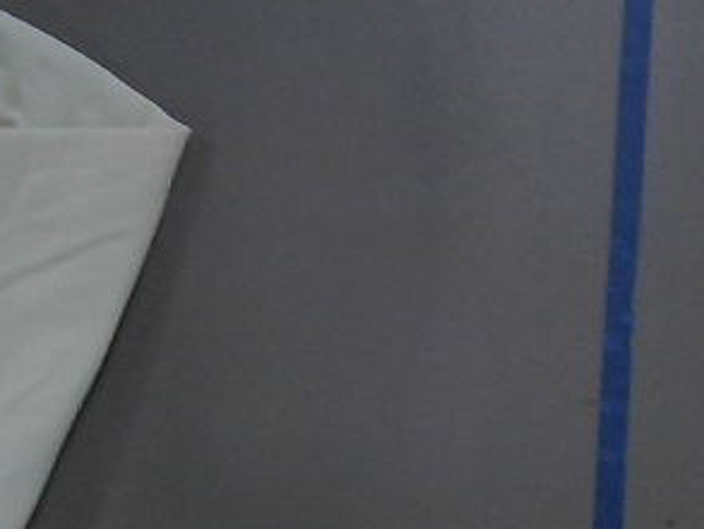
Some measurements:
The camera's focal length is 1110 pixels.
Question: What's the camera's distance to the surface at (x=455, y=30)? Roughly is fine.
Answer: 38 centimeters

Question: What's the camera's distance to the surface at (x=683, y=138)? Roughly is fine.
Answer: 37 centimeters

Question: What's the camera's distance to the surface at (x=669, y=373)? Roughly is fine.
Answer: 36 centimeters

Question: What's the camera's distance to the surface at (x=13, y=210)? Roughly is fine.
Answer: 37 centimeters

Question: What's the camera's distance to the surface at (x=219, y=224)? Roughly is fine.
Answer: 37 centimeters

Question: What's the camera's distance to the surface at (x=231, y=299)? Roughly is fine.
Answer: 37 centimeters

